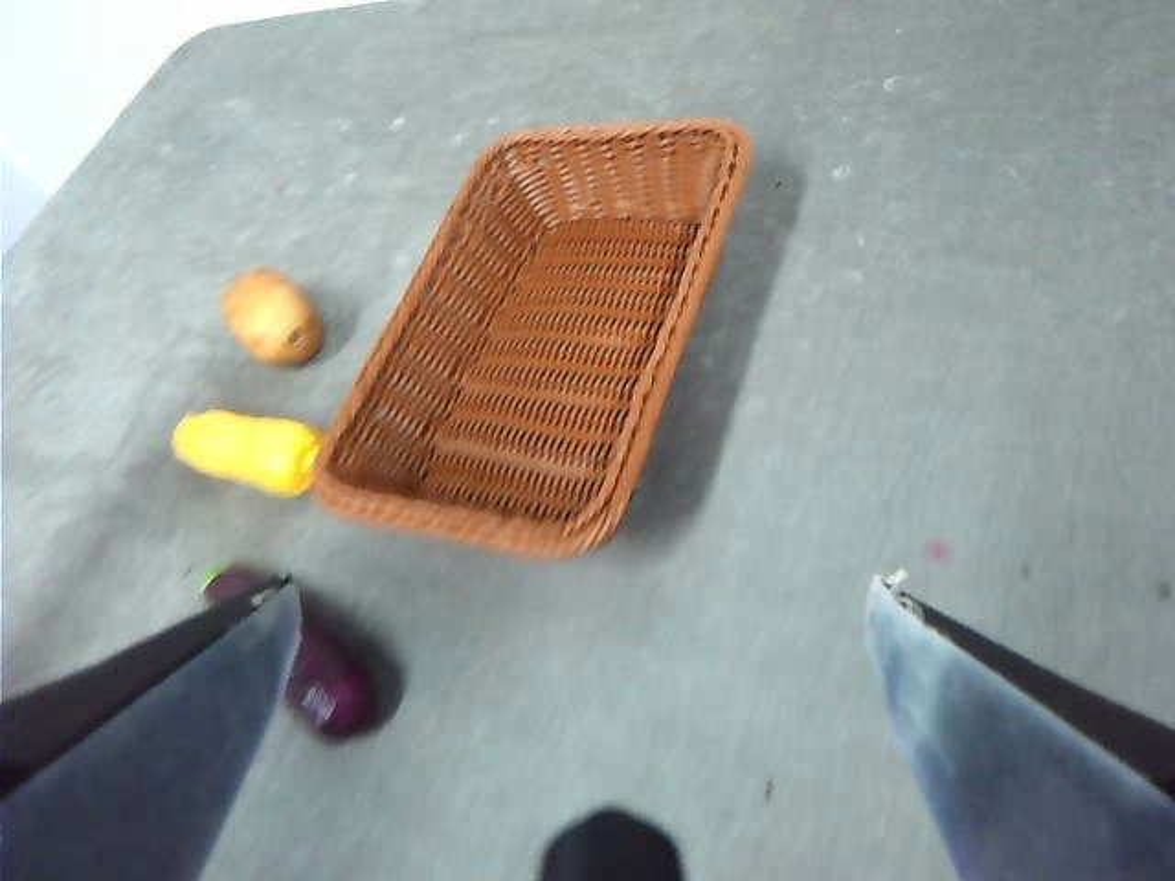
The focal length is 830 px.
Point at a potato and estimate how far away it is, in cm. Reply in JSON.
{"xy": [270, 316], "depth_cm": 57.2}
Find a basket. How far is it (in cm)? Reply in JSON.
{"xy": [496, 421], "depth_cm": 50.7}
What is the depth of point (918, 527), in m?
0.393
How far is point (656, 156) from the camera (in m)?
0.512
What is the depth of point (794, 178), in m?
0.534
